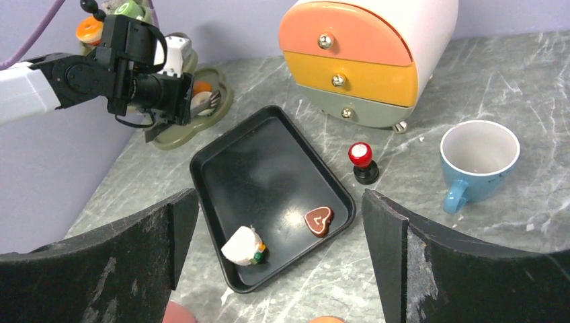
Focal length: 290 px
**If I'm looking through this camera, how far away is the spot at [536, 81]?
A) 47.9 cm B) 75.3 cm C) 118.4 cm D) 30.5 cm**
A) 47.9 cm

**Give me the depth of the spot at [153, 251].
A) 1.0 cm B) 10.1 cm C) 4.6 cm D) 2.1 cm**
B) 10.1 cm

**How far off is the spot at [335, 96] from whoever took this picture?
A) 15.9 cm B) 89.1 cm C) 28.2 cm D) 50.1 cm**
D) 50.1 cm

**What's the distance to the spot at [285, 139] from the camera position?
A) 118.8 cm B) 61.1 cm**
B) 61.1 cm

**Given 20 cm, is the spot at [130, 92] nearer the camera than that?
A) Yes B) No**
B) No

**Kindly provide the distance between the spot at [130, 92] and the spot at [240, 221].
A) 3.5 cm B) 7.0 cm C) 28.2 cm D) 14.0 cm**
C) 28.2 cm

